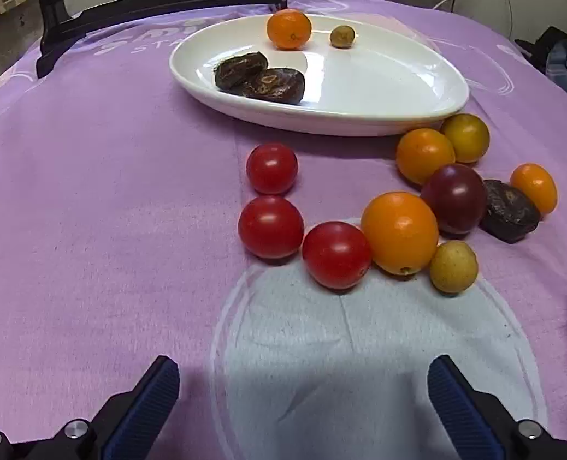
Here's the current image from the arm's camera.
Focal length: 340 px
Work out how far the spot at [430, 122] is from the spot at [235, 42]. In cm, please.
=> 22.3 cm
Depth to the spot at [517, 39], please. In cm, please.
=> 90.7 cm
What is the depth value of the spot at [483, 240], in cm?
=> 17.3 cm
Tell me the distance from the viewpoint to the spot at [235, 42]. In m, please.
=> 0.310 m
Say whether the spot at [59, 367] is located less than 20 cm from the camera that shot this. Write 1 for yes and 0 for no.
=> 1
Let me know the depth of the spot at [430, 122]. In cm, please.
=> 19.6 cm
